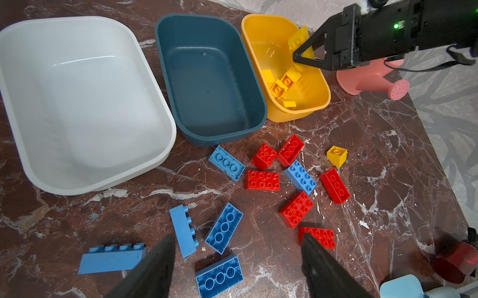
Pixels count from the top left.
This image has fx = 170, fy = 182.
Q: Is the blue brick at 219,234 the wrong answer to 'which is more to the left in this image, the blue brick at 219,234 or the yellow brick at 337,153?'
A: No
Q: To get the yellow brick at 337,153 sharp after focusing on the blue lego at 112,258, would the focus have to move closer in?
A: No
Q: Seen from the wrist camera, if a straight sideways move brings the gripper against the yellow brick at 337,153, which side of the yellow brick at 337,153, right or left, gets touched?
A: Left
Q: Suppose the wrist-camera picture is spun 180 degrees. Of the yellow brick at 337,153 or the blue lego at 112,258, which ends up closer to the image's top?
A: The blue lego
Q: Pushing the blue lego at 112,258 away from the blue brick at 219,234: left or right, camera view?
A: Left
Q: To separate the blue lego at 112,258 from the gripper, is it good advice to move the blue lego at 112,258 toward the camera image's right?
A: No
